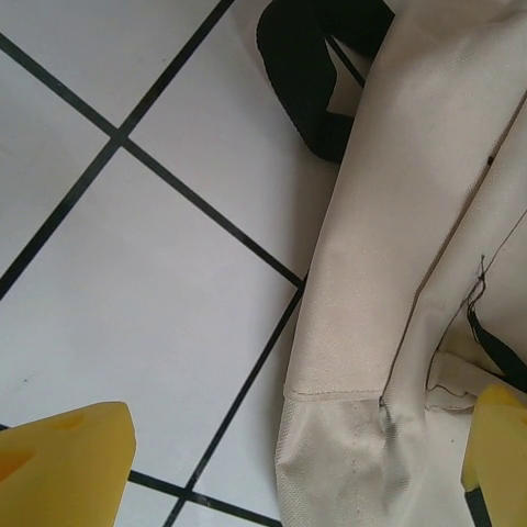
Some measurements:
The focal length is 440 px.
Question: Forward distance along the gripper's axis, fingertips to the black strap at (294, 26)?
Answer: The black strap at (294, 26) is 113mm ahead.

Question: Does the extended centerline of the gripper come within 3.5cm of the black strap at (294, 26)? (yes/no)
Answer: no

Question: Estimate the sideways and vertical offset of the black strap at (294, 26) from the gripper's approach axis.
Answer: Move the gripper 3mm left and 81mm up.

